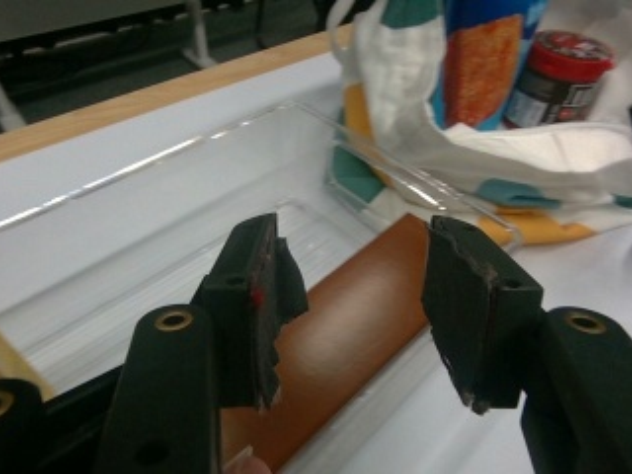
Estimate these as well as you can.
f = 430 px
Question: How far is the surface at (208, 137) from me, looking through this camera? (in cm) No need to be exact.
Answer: 36

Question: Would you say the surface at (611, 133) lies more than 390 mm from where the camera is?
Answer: Nope.

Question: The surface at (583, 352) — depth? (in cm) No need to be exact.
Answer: 6

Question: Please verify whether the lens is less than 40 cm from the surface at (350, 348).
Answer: Yep.

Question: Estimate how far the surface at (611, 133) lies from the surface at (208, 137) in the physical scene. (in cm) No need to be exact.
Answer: 30

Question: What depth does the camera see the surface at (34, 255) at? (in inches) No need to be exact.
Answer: 11

